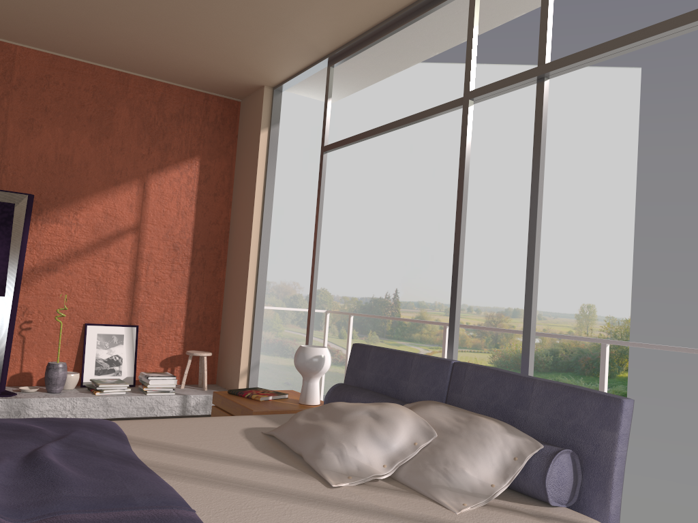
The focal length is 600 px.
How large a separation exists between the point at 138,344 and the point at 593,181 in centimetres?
1969

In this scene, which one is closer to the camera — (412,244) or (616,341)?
(616,341)

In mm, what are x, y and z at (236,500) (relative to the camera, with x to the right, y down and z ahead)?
(-339, 719, 1818)

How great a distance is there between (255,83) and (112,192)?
1.65 m

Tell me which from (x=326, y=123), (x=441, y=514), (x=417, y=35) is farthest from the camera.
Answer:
(x=326, y=123)

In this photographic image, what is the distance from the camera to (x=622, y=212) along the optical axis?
21492 mm

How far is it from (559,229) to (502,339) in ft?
14.6

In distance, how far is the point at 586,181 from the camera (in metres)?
21.7

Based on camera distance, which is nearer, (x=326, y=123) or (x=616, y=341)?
(x=616, y=341)

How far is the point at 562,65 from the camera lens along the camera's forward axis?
2.88 meters

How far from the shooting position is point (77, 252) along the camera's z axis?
5.34 m

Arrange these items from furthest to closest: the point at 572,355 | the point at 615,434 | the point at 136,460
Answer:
the point at 572,355
the point at 136,460
the point at 615,434

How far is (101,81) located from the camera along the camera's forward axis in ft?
18.0

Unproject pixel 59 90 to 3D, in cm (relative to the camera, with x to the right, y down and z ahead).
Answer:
(-253, -150, 529)

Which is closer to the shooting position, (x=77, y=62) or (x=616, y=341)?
(x=616, y=341)

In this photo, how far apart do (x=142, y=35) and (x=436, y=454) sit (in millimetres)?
4109

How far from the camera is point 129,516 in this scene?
157 centimetres

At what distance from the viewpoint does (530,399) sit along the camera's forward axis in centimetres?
231

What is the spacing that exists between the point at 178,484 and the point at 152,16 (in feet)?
12.0

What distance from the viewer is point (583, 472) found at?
6.74 ft

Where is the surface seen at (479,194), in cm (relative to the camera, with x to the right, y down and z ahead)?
(479, -246, 2217)

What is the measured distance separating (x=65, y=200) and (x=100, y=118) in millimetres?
812

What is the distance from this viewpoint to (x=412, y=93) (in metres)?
22.8
